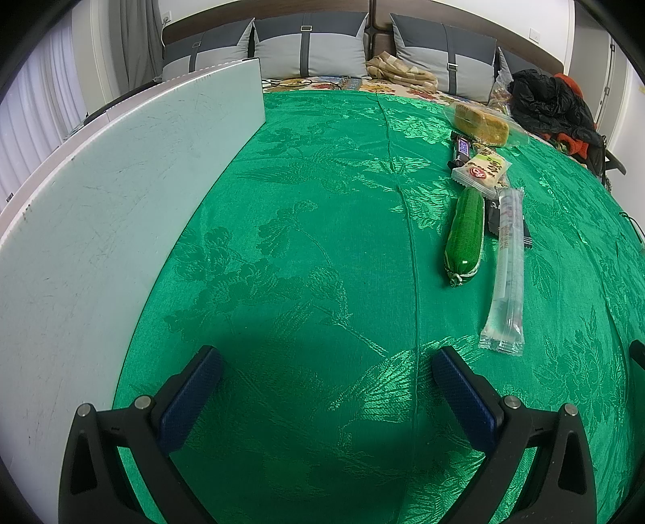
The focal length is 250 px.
distance from camera to the white-green packet at (481, 167)? Use a full sentence.
From the lens, the white-green packet at (481, 167) is about 17.7 cm away.
Who's farther from the camera here, the green sausage-shaped pack at (465, 236) or the dark bar at (462, 151)? Use a full sentence.
Out of the green sausage-shaped pack at (465, 236) and the dark bar at (462, 151), the one further from the camera is the dark bar.
Judge whether the wrapped yellow cake at (481, 122) lies more than 12 cm away from the camera. Reply YES or NO.
YES
Are the camera and pixel (173, 171) separated by more than 6 cm? Reply YES or NO.
YES
Check the photo: how much farther is pixel (441, 131) than pixel (515, 266)? Use a full sentence.
Behind pixel (515, 266), at a greater camera distance, sits pixel (441, 131), by 17.1 cm.
Looking at this photo, what's the depth of the green cloth at (306, 250)? Use a full sentence.
The green cloth at (306, 250) sits 15.4 cm from the camera.
For pixel (159, 271) and pixel (433, 358), how much farther from the camera is the first? Use a full sentence.
Relative to the camera, pixel (159, 271) is deeper than pixel (433, 358) by 3.6 cm.
